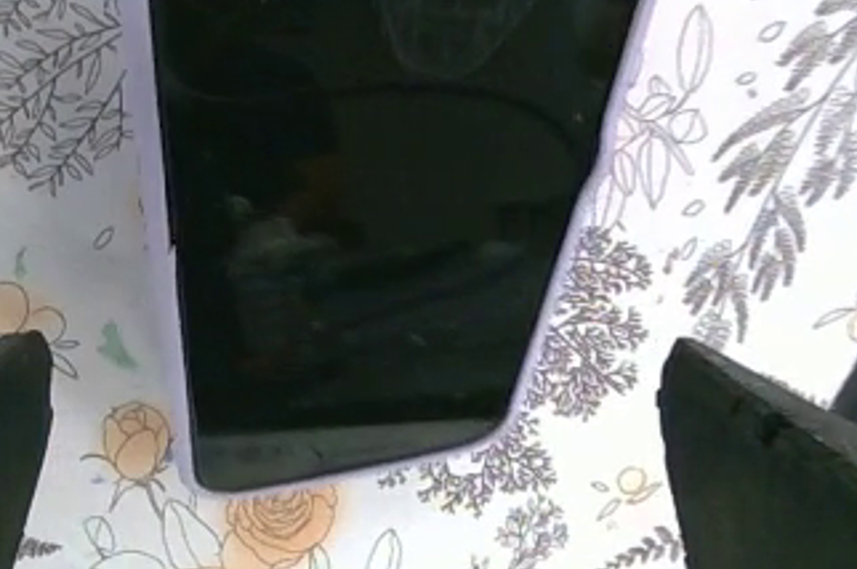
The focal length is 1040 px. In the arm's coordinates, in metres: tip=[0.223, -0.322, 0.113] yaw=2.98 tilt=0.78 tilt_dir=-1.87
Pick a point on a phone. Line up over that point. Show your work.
Phone: at (360, 219)
Spot straight below the gripper: (325, 321)
Gap right in the picture ≈ 0.004 m
Gap up in the picture ≈ 0.019 m
Picture right, in the arm's axes = (cos(yaw), sin(yaw)) = (cos(2.98), sin(2.98)) = (-0.987, 0.161)
Picture up, in the arm's axes = (-sin(yaw), cos(yaw)) = (-0.161, -0.987)
Move = gap right × picture right + gap up × picture up = 0.004 × (-0.987, 0.161) + 0.019 × (-0.161, -0.987) = (-0.007, -0.018) m
Goal = tip + move = (0.223, -0.322) + (-0.007, -0.018) = (0.216, -0.340) m
Length of the move = √((-0.007)² + (-0.018)²) = 0.019 m
Lined up to begin with (within 0.02 m)? 0.019 < 0.02, so yes
